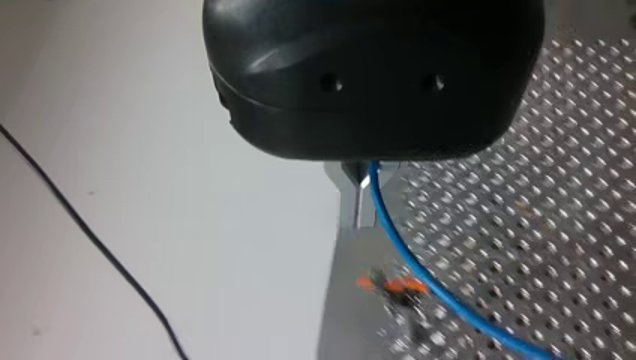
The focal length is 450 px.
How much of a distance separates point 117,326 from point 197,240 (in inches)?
3.99

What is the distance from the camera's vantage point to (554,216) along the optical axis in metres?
0.37

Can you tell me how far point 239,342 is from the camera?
0.38 metres

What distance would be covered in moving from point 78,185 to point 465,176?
39.7cm

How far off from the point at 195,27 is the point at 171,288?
33.5cm

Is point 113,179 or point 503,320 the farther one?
point 113,179

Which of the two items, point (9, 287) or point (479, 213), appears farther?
point (9, 287)

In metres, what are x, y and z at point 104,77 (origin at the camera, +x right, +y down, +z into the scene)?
(-0.267, -0.143, 0.559)

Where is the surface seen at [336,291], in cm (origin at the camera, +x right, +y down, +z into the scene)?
(1.1, 8.1, 37.9)

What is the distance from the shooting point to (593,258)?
1.151 ft

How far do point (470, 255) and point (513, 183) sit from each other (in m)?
0.07

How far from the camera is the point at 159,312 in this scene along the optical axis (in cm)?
40.3

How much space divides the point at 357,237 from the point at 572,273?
0.553 ft

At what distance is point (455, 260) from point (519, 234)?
0.06m

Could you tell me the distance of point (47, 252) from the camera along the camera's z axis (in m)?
0.46

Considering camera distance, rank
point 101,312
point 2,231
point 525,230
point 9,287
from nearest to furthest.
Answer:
point 525,230 → point 101,312 → point 9,287 → point 2,231

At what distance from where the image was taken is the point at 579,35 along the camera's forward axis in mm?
439

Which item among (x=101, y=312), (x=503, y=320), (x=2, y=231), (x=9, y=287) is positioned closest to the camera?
(x=503, y=320)

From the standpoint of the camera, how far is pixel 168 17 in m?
0.59

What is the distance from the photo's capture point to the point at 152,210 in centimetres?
45.6

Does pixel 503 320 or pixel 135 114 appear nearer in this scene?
pixel 503 320

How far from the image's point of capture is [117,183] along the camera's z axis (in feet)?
1.58

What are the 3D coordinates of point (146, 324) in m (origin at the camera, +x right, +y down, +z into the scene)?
(-0.157, 0.116, 0.407)
